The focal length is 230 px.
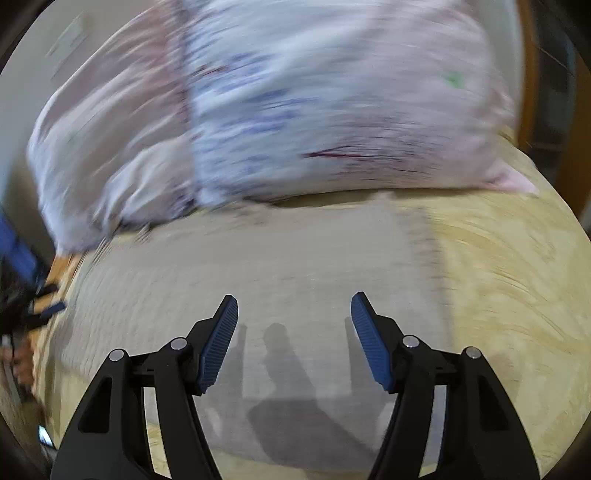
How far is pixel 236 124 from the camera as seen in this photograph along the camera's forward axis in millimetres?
210

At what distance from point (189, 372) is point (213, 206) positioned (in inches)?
9.35

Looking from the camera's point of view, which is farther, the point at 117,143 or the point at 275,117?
the point at 117,143

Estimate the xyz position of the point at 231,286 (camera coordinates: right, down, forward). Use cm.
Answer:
(-5.9, 4.2, 20.0)

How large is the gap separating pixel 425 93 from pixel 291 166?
15.5 cm

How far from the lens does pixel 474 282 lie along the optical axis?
0.146 m

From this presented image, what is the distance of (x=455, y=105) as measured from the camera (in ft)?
0.498

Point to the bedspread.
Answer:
(510, 295)

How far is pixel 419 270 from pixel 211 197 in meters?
0.240

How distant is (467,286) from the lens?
0.146m

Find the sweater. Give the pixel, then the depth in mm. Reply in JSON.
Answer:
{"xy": [277, 277], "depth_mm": 194}

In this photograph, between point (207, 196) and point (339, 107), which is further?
point (207, 196)

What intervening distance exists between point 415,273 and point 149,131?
35.7 cm

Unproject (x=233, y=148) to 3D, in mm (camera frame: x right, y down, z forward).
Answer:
(-65, -97, 223)

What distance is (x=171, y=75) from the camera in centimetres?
21.0

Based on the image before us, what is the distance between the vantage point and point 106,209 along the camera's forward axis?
283 millimetres

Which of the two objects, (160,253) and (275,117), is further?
(160,253)

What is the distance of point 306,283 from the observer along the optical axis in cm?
18.3

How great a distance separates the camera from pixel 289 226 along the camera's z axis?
22.8 cm
